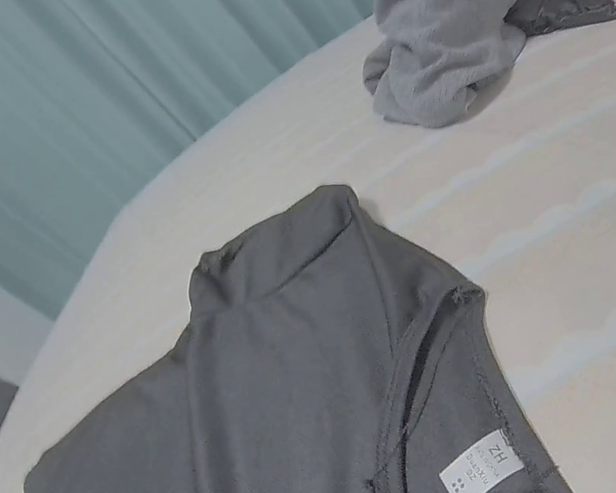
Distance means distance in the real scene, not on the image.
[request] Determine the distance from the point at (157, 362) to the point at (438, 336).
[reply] About 0.293 meters, straight-line.
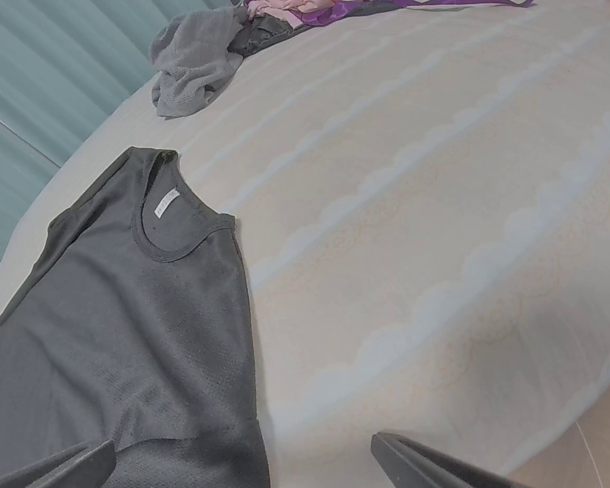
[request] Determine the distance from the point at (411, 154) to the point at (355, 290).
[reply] About 0.095 meters, straight-line.
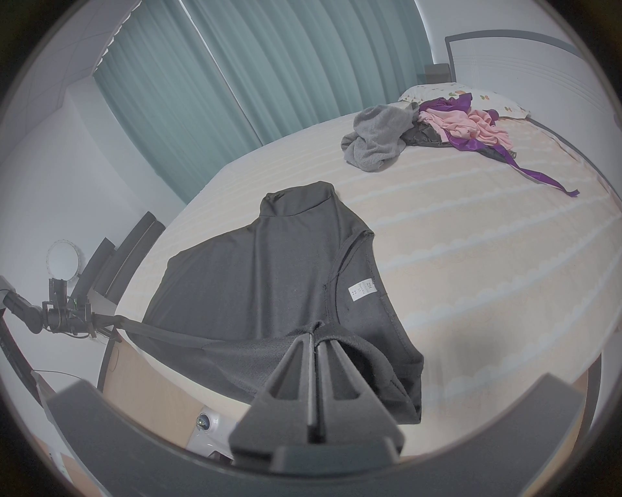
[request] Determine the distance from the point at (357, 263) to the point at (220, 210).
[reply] About 0.558 meters, straight-line.
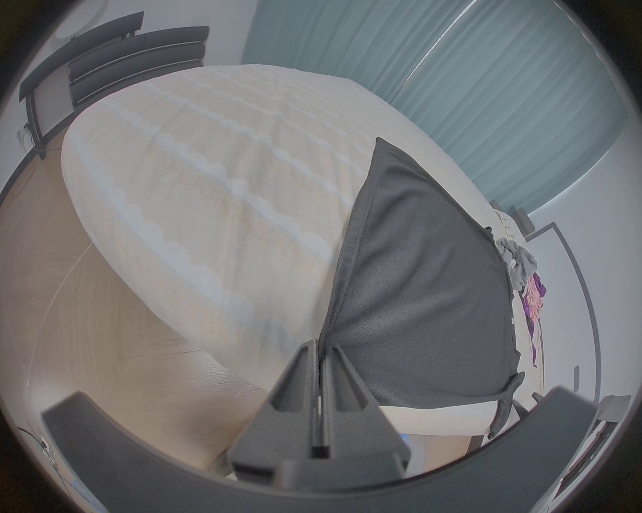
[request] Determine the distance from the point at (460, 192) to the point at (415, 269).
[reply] About 0.615 meters, straight-line.
